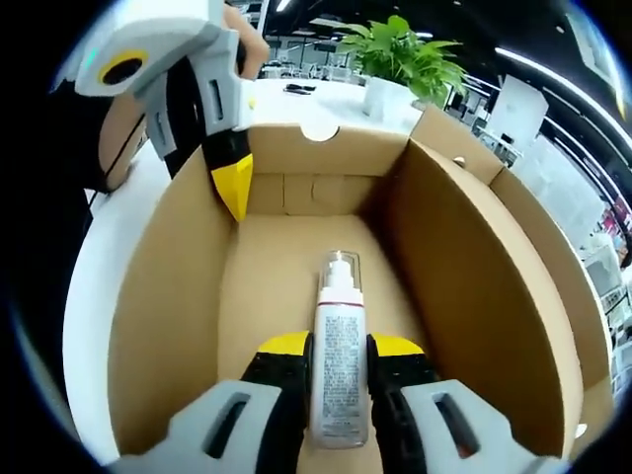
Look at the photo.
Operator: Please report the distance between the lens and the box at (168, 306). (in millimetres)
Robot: 65 mm
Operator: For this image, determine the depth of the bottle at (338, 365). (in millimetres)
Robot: 91 mm
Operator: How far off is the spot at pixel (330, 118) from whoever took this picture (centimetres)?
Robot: 44.8 cm
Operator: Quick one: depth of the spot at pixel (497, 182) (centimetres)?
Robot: 19.9 cm
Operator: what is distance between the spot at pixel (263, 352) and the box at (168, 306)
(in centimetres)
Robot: 4.6 cm
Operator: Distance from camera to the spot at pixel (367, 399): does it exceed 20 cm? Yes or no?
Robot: No
